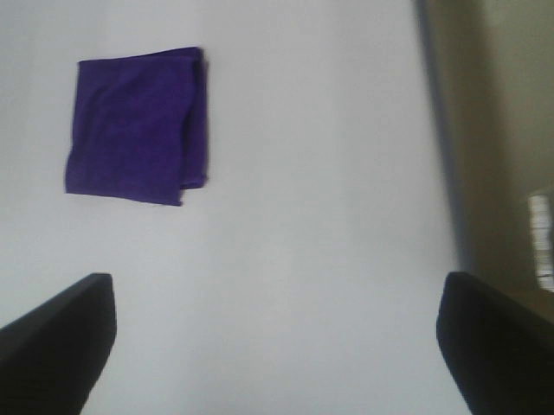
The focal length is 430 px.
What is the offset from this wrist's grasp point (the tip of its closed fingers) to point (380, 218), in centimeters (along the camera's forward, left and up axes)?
(29.4, -9.8, 0.7)

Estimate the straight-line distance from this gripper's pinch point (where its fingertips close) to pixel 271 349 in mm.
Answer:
330

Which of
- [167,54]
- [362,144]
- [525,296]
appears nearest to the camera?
[525,296]

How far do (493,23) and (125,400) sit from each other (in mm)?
529

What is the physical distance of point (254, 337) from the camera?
433 mm

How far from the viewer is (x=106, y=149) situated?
49.3 centimetres

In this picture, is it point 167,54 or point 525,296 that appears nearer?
point 525,296

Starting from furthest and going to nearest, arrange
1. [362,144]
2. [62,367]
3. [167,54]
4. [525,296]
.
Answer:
[167,54] → [362,144] → [525,296] → [62,367]

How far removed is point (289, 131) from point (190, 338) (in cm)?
23.8

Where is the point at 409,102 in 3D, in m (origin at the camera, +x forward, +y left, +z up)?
(0.423, -0.129, 0.088)

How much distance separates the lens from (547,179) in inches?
14.90

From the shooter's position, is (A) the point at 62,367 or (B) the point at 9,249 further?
(B) the point at 9,249

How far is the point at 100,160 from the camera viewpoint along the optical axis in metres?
0.49

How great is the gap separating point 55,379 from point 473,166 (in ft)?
1.27

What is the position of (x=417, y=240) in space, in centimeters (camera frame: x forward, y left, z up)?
(40.2, -13.0, -4.5)

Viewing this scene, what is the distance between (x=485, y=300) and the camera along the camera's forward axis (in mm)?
100

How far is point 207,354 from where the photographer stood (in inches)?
17.50

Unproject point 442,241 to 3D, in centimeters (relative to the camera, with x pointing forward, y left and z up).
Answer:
(39.6, -15.1, -4.5)

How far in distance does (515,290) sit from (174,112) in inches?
14.59

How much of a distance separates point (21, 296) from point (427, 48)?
529mm

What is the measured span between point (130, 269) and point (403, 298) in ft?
0.95

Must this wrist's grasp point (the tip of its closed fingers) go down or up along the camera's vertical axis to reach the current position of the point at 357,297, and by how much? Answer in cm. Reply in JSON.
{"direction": "down", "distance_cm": 6.8}

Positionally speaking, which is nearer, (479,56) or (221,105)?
(479,56)

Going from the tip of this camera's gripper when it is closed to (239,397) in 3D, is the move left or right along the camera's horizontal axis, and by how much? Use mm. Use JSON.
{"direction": "left", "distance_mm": 37}

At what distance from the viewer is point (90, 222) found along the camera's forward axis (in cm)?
50.4

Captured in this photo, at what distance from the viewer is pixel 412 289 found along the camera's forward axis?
0.40 metres

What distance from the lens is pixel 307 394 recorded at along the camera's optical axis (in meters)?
0.41
